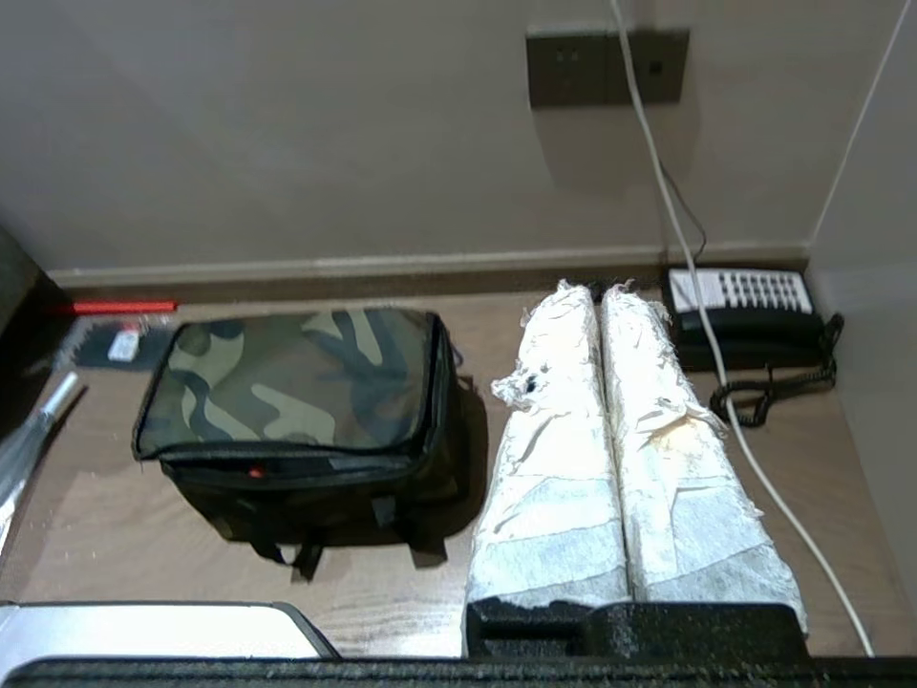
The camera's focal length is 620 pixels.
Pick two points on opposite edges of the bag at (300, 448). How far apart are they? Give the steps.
Real size ~ 30.5 cm
Edge pixels: (291, 315), (310, 570)
Size in the image = sqrt((310 - 291)**2 + (570 - 315)**2) = 256 px
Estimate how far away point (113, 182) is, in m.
0.808
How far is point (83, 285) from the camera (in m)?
0.956
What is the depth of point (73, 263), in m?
0.930
